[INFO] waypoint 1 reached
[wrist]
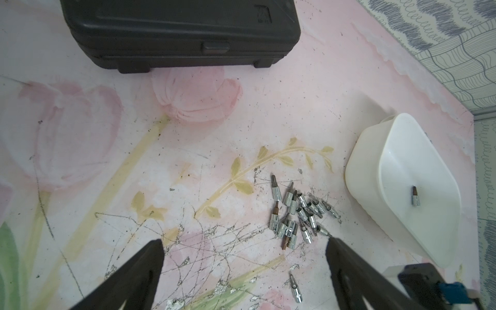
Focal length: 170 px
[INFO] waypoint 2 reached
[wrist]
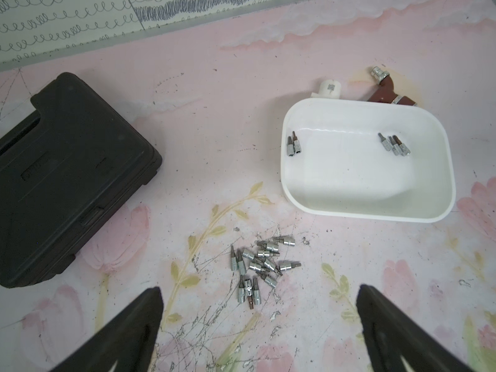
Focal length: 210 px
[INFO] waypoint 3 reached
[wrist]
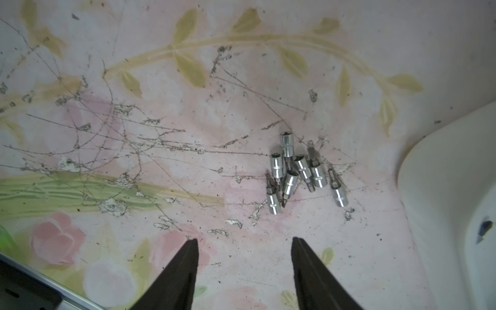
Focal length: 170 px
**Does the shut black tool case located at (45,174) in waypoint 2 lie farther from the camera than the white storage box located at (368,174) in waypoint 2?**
nope

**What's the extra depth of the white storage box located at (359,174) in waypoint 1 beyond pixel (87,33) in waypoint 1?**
Estimated 14.4cm.

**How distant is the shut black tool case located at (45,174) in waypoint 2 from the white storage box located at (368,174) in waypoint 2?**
The distance is about 47.3cm.

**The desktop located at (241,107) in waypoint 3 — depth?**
Estimated at 14.2cm.

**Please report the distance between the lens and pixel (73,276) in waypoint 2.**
Roughly 32.6cm.

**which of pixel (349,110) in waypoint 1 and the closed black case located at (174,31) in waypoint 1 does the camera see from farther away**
The farther one is pixel (349,110) in waypoint 1.

